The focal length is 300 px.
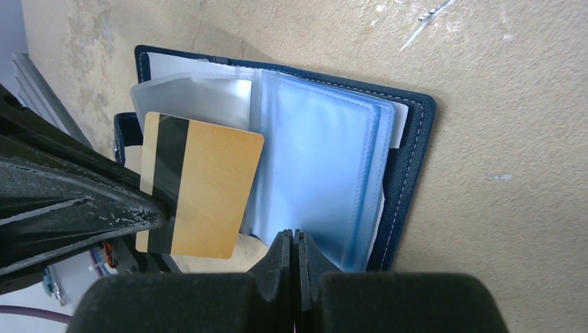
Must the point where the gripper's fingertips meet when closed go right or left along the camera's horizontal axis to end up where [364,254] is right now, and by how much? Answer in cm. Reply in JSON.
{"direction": "right", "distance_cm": 3.2}

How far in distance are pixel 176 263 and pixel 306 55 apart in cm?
23.7

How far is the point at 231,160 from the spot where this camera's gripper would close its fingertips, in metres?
0.051

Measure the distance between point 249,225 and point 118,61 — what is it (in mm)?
189

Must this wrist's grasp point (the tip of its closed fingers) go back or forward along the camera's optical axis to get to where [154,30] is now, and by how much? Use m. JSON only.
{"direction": "forward", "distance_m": 0.060}

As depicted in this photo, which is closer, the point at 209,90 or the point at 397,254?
the point at 397,254

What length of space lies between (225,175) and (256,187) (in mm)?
20

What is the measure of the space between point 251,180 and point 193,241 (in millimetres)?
50

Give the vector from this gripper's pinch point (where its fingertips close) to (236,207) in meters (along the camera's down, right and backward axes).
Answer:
(-0.016, -0.032, -0.016)

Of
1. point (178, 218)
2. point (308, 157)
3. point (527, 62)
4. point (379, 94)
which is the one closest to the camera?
point (527, 62)

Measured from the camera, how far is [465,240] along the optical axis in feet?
0.369

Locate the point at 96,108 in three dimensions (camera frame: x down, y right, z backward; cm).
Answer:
(-6.4, -21.2, -31.1)

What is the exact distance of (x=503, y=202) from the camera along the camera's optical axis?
0.333 feet

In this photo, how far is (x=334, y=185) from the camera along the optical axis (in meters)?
0.134

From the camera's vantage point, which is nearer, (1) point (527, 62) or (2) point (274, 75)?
(1) point (527, 62)

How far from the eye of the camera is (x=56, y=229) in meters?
0.140

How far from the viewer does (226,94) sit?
0.153 metres

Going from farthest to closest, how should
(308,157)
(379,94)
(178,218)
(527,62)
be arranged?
1. (178,218)
2. (308,157)
3. (379,94)
4. (527,62)

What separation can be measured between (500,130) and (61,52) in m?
0.426

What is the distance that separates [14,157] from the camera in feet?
0.383

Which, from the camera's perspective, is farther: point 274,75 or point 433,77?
point 274,75

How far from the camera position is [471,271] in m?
0.114

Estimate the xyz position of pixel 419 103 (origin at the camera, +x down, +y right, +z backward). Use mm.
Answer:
(-24, 43, -106)

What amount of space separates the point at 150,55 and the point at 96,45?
0.157 m

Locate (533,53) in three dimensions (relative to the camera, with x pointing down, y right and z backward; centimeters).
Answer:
(-3.4, 6.9, -8.7)

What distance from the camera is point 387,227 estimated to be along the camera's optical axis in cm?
12.6

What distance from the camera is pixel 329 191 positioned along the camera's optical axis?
13.6 cm
